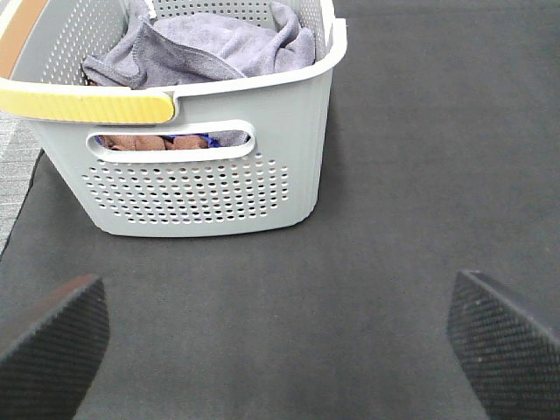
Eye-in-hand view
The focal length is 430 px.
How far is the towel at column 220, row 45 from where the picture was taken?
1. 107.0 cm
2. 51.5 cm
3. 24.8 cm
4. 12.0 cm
2. 51.5 cm
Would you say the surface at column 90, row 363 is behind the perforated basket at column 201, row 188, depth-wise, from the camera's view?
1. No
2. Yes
1. No
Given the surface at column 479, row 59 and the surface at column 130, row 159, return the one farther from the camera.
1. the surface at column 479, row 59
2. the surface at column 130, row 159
1. the surface at column 479, row 59
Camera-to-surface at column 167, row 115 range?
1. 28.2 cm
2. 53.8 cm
1. 28.2 cm
